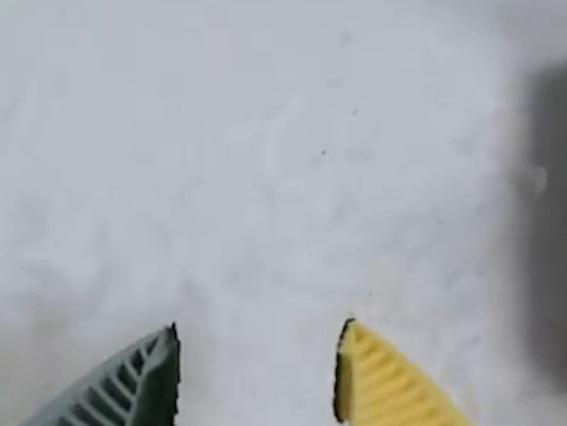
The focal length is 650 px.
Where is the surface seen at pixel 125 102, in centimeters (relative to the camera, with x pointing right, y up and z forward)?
(-5.2, 3.6, 21.0)

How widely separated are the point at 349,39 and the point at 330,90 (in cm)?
2.5

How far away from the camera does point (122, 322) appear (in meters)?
0.174

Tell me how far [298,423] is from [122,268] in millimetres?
64

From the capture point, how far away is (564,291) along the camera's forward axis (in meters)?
0.193

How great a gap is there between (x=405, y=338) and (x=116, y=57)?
0.131 metres

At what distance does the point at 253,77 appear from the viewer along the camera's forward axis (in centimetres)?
22.1

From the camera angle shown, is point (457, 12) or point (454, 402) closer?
point (454, 402)

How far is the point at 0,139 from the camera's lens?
0.651 ft

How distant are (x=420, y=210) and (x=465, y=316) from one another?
34 millimetres

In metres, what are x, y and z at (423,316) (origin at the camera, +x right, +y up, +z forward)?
(0.038, -0.029, 0.184)

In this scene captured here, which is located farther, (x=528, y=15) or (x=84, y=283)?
(x=528, y=15)

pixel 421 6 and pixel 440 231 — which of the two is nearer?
pixel 440 231

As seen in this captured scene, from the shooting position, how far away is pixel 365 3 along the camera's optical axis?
9.56 inches

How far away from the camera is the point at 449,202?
20.3 centimetres

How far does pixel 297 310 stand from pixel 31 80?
0.116 metres

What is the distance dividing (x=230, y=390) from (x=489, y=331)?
7.3 cm

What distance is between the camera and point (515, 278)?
19.3 centimetres

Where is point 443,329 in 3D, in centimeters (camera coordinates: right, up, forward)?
(4.3, -3.2, 18.3)

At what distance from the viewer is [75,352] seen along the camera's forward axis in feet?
0.555

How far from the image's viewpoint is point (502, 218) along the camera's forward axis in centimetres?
20.2
